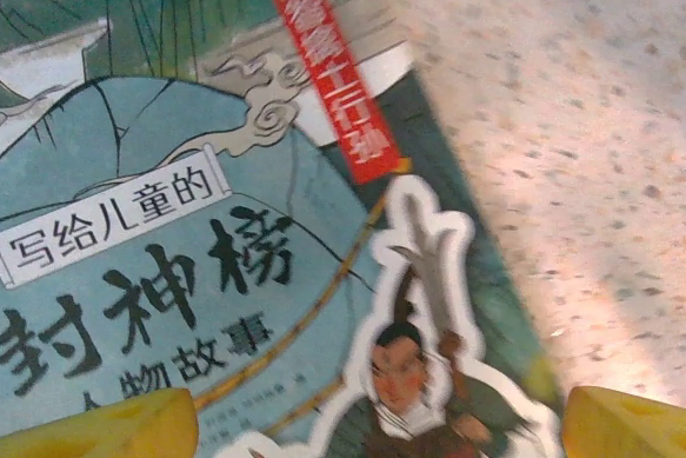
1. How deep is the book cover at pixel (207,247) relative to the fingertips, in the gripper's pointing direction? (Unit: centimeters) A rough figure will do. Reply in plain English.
To be level with the book cover at pixel (207,247), the gripper must still advance 4 centimeters.
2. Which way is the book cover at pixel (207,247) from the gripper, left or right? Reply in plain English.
To bring the tool in line with the book cover at pixel (207,247), nudge it left.
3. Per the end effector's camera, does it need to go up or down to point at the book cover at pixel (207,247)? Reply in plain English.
In the wrist camera image, pointing straight at the book cover at pixel (207,247) requires the gripper to move up.
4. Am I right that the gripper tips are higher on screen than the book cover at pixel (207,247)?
No.
